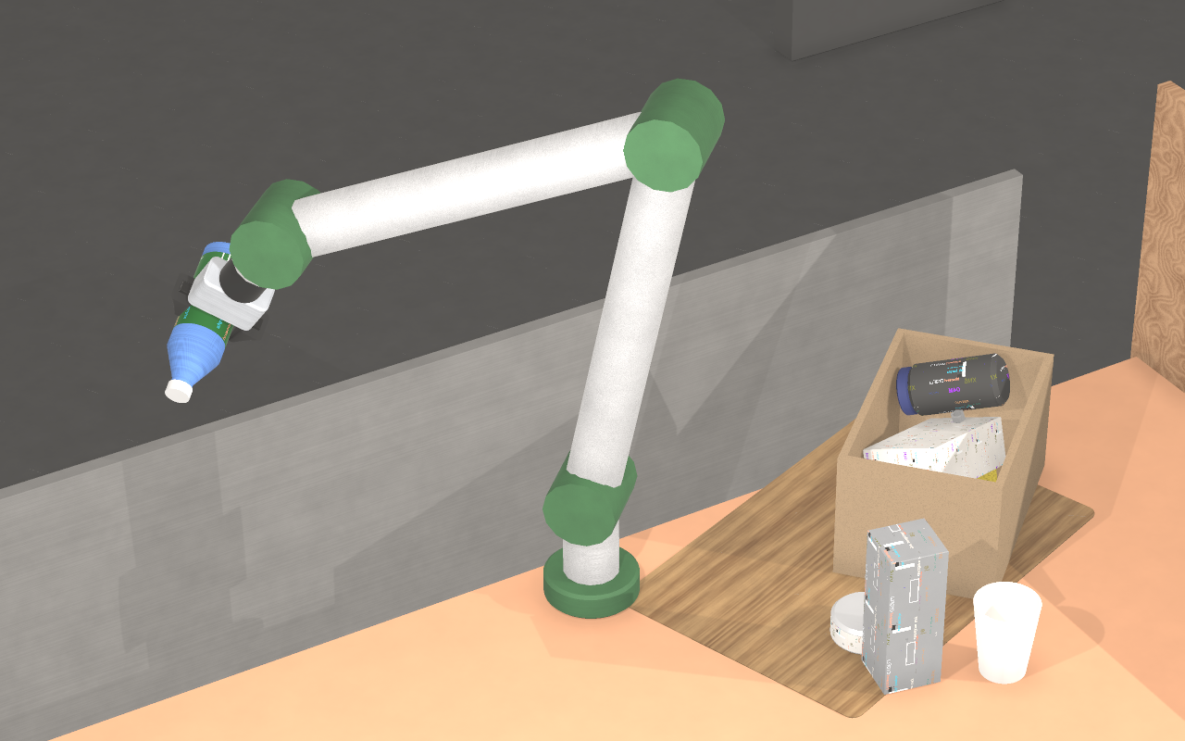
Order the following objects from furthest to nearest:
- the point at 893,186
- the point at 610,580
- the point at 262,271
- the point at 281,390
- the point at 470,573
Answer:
the point at 893,186, the point at 281,390, the point at 470,573, the point at 610,580, the point at 262,271

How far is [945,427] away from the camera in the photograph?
152.03 inches

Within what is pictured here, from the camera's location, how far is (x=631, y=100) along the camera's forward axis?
648.5 centimetres

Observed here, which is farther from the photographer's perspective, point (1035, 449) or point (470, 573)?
point (470, 573)

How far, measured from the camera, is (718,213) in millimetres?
6099

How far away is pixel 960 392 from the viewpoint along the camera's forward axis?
3.86 meters

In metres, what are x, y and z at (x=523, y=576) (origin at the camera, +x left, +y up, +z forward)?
(0.084, -0.252, 3.806)

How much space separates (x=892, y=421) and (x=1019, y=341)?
5.871 feet

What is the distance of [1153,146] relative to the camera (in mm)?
4023

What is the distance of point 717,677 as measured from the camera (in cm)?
364.0

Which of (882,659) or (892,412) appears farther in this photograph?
(892,412)

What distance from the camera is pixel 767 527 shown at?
388.1cm

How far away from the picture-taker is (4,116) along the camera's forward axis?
21.193ft

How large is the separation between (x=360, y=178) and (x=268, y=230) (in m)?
2.78

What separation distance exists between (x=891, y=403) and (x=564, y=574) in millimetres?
495

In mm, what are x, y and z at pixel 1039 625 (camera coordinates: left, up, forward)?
(-533, -304, 3714)

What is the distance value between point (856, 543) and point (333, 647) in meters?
0.64

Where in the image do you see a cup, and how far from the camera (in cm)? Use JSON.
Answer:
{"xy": [1005, 629], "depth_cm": 356.6}
